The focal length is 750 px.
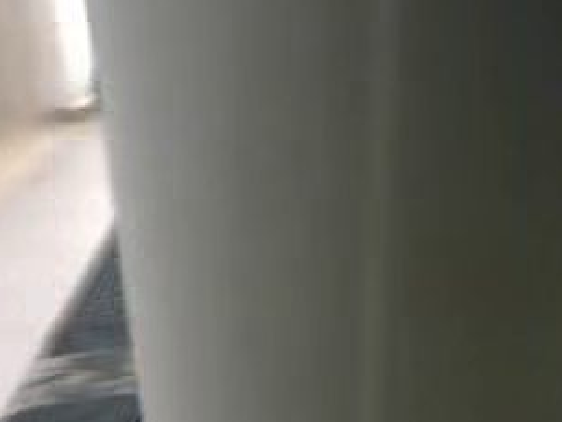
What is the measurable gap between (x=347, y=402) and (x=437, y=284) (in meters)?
0.010

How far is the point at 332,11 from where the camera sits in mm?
41

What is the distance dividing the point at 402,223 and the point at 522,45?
0.012 metres

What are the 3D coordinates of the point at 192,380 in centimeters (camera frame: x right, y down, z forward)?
(-0.6, 1.2, 5.2)

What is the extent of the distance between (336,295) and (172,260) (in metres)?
0.012

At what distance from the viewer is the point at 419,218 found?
43mm

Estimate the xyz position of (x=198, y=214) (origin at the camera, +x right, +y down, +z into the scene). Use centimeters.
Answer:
(-0.5, 0.0, 4.7)

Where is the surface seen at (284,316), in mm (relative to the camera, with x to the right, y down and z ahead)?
(0, 7, 47)

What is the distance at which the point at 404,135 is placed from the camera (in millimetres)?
42

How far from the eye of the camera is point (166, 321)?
5.2cm

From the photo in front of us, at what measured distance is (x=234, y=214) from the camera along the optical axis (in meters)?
0.046

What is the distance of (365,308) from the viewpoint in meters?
0.045

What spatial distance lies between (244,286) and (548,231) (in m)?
0.019

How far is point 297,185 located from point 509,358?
17mm

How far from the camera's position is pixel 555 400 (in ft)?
0.150

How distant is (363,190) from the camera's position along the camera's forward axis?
4.3 centimetres

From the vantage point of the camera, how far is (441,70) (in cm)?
4.0
